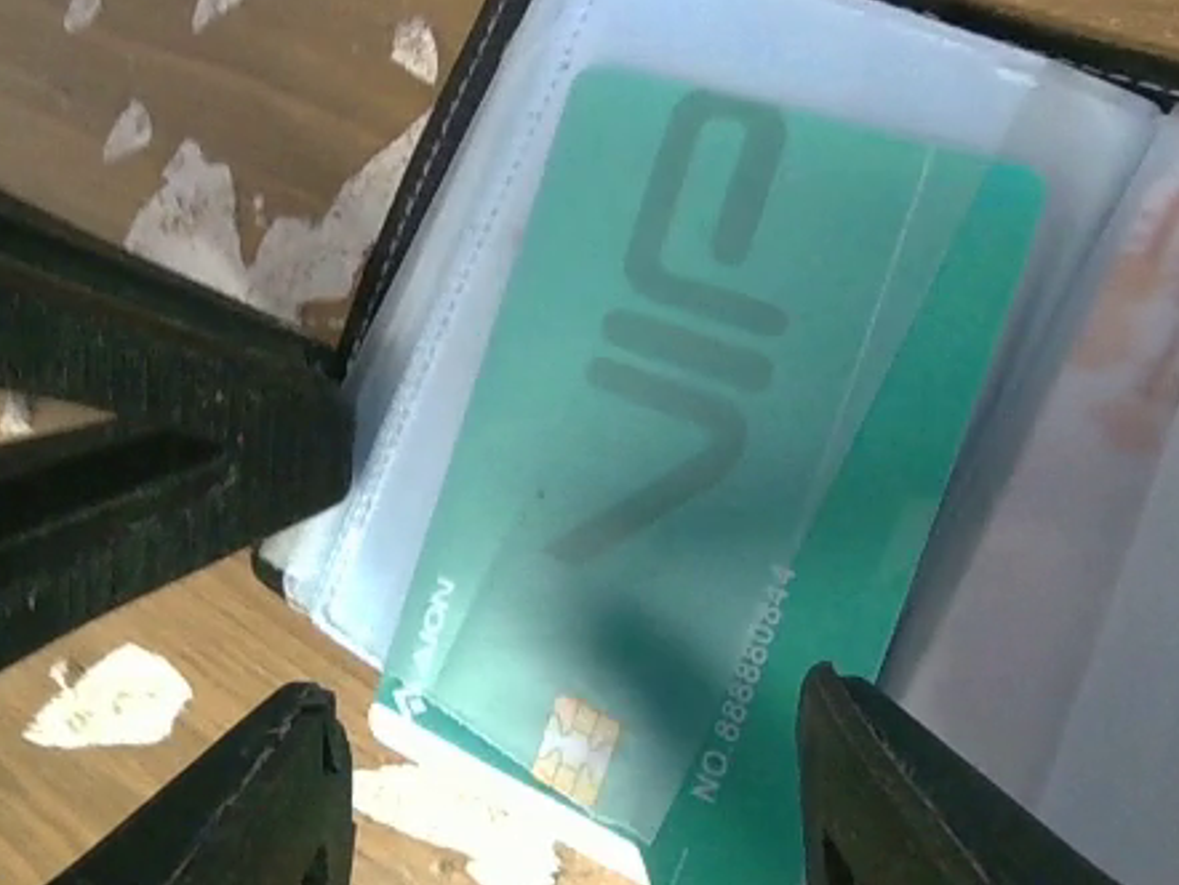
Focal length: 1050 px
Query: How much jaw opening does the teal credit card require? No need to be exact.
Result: 0.05 meters.
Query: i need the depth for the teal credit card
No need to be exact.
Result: 0.11 meters.
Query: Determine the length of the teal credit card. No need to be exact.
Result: 0.08 meters.
